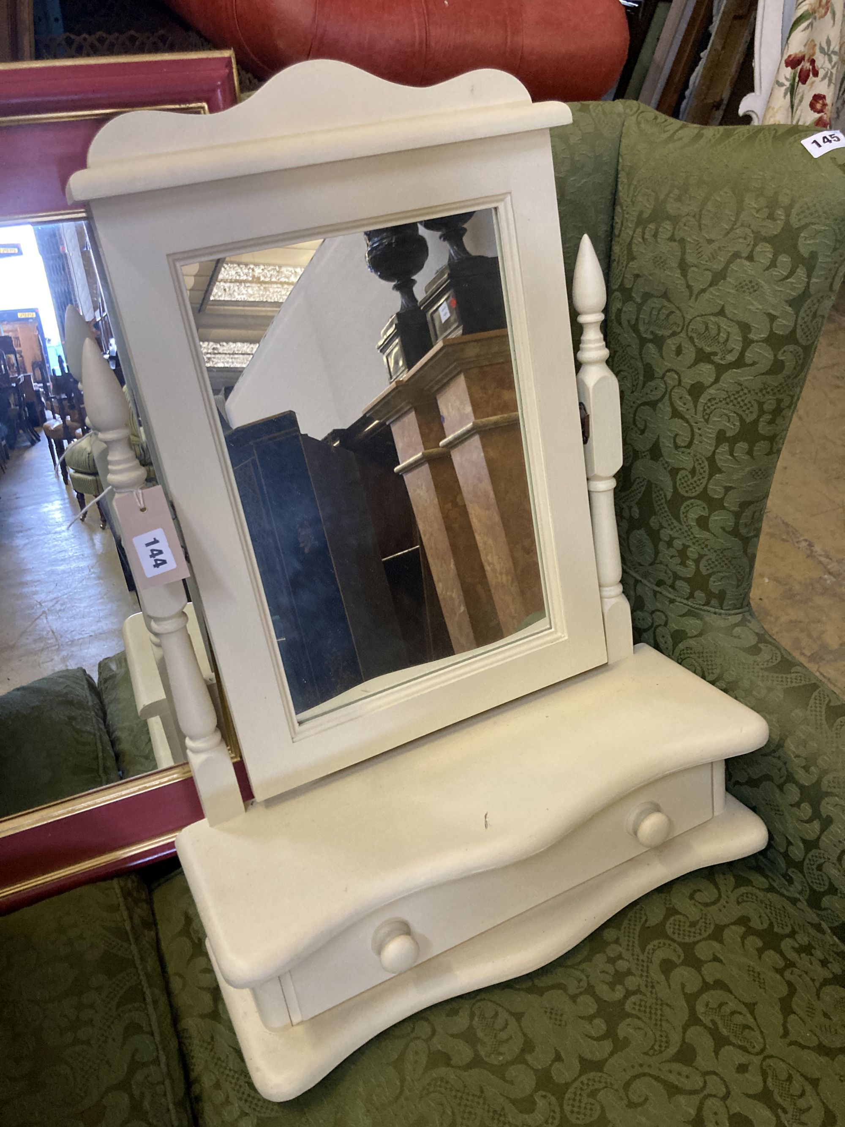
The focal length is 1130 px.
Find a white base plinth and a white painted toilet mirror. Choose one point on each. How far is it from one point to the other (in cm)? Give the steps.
White base plinth: at (478, 959), depth ≈ 81.6 cm
White painted toilet mirror: at (345, 582), depth ≈ 81.1 cm
Gap in the image plane ≈ 28.9 cm
Depth gap = 81.6 - 81.1 = 0.5 cm
Straight-line distance = sqrt(gap in the image plane^2 + depth gap^2) = sqrt(28.9^2 + 0.5^2) = 28.9 cm
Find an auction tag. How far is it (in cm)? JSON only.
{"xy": [150, 538], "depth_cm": 73.4}
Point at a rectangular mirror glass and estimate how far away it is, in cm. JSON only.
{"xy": [377, 448], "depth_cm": 80.0}
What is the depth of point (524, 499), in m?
0.866
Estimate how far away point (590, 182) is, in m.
0.891
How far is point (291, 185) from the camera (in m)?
0.733
